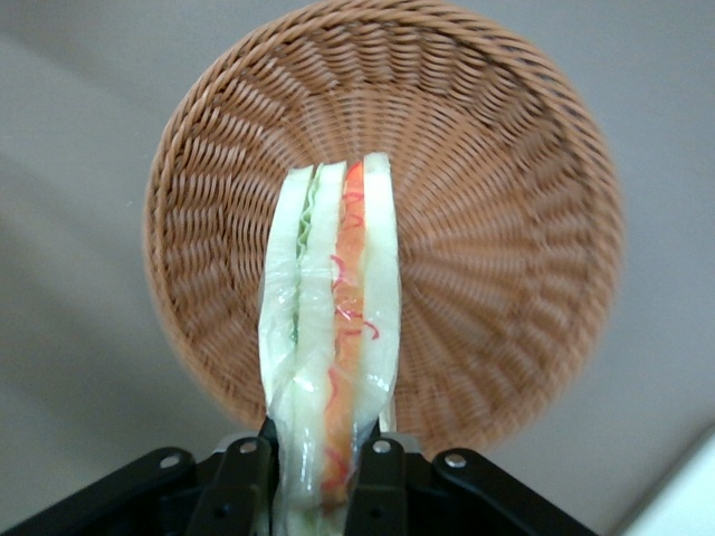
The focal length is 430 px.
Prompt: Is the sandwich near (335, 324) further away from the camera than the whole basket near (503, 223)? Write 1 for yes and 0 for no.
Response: 0

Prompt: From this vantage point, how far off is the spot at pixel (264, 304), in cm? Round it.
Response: 15 cm.

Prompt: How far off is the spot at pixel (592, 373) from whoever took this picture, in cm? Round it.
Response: 32 cm.

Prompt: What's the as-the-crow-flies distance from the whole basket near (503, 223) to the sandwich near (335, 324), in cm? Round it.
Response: 19 cm.

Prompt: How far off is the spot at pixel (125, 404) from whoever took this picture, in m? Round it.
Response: 0.37 m.

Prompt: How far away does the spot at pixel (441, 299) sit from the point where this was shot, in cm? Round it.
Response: 31 cm.

